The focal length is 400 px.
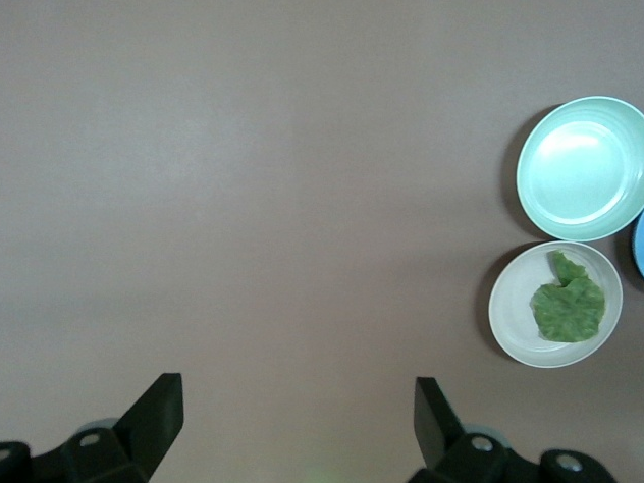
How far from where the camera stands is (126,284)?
0.597 meters

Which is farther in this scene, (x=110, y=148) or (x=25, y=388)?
(x=25, y=388)

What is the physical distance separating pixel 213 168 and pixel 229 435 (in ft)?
1.412

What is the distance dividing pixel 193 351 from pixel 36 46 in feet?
1.577

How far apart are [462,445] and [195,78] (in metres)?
0.563

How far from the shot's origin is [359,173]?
567 millimetres

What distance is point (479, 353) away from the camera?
2.024ft

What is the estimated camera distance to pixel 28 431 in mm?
641

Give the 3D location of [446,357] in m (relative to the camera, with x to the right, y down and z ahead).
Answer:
(0.197, 0.183, 0.618)

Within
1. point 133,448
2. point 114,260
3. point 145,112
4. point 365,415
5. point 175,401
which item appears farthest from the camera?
point 365,415

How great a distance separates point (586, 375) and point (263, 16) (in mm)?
727

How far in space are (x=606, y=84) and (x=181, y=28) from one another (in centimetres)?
58.9

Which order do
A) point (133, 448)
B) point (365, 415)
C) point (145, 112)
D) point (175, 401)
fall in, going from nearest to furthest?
point (133, 448) < point (175, 401) < point (145, 112) < point (365, 415)

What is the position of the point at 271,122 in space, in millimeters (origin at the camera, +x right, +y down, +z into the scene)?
(-71, -166, 555)

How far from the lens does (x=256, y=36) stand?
0.535m

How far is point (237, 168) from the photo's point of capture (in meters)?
0.566

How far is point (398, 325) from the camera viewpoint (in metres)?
0.608

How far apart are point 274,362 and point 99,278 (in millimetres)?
296

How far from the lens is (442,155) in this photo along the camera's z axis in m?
0.563

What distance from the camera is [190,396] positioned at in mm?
631

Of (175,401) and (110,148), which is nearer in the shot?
(175,401)

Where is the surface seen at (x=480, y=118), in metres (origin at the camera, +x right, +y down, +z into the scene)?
(0.223, -0.173, 0.554)
